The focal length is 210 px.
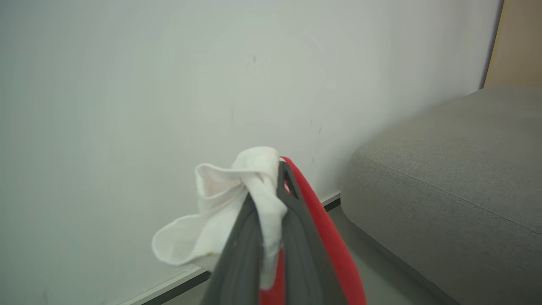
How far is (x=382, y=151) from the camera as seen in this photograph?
55.5 cm

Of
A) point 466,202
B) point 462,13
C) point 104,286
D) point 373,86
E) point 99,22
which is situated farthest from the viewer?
point 462,13

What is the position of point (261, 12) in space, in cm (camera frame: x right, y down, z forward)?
(-2.6, -33.6, 45.0)

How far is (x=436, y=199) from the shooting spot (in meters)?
0.414

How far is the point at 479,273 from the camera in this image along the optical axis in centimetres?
35.3

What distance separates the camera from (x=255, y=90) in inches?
20.18

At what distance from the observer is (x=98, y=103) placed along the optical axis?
0.370 meters

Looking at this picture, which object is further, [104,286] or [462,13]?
[462,13]

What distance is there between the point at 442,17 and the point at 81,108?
118.4cm

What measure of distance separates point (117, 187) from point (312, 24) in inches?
23.87

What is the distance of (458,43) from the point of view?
88.0 cm

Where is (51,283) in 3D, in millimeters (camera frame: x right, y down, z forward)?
(-503, 275, 426)

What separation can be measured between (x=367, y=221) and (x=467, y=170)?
0.252 meters

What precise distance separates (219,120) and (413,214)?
1.612ft

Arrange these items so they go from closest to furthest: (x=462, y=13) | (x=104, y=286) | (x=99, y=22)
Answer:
1. (x=99, y=22)
2. (x=104, y=286)
3. (x=462, y=13)

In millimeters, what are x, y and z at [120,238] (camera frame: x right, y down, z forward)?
(-361, 182, 473)

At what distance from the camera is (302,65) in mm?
549

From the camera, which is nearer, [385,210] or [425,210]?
[425,210]

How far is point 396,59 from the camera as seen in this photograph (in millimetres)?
718

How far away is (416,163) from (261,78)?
1.398 ft

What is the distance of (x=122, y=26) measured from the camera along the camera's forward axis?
346 mm

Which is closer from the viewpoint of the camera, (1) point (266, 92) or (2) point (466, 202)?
(2) point (466, 202)

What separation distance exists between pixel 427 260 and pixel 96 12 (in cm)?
79.9
